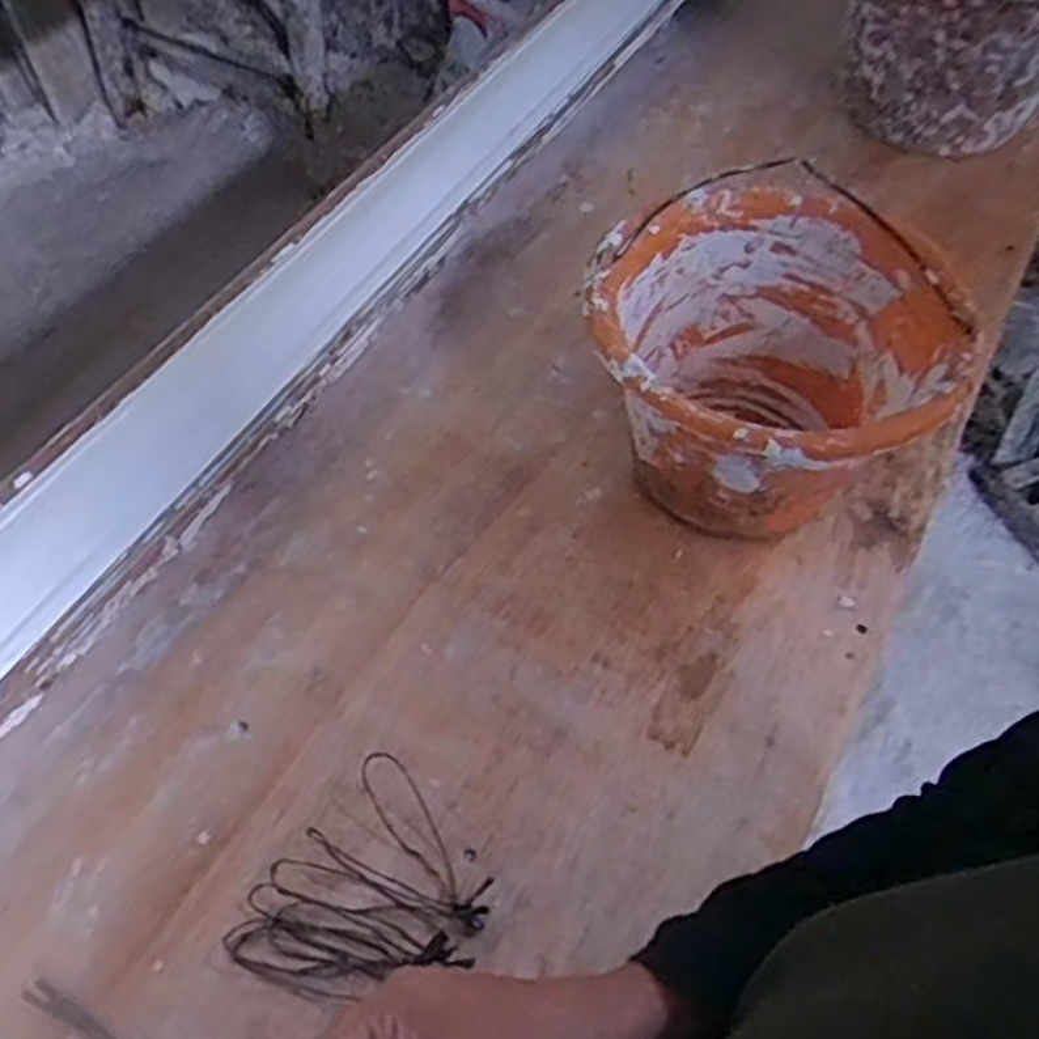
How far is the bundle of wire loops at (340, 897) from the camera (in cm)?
56.0
